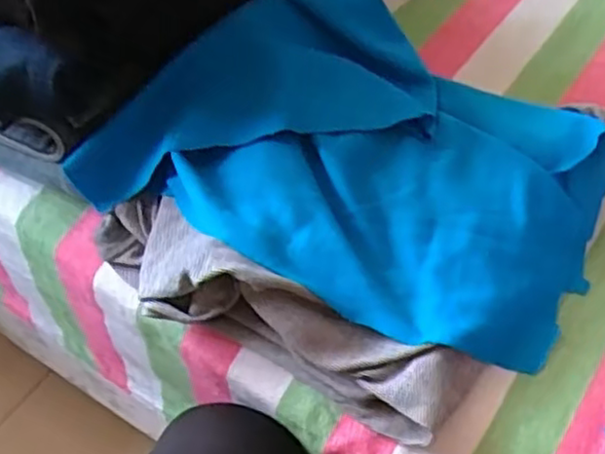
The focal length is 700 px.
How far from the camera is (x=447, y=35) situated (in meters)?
0.565

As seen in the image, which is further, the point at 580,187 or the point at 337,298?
the point at 580,187

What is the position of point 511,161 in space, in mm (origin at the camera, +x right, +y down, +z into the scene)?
(129, -39, 430)

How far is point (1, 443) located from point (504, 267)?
69.0 centimetres

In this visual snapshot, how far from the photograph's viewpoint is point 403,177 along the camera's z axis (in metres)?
0.425

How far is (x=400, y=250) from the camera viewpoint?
0.403 metres

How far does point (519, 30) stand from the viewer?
566mm

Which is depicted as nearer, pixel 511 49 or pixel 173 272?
pixel 173 272

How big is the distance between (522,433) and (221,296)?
187 millimetres

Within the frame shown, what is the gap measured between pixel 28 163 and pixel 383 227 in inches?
9.66

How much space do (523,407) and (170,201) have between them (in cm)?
24.5

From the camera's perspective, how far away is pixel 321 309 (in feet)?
1.258

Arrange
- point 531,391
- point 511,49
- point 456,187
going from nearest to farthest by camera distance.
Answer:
point 531,391 < point 456,187 < point 511,49

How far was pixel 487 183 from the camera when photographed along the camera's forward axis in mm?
423

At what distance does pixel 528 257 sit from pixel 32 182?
334 millimetres

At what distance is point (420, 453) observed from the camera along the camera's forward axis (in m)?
0.375

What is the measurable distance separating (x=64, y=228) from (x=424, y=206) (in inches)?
9.70

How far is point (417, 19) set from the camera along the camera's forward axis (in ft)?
1.896

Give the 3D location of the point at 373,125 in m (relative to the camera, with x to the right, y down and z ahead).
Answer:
(0.044, -0.061, 0.437)

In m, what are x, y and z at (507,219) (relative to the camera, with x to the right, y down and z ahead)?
(0.122, -0.003, 0.413)

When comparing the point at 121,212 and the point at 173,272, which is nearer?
the point at 173,272

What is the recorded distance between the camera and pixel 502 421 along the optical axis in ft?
1.234

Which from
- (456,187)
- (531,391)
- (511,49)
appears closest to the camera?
(531,391)
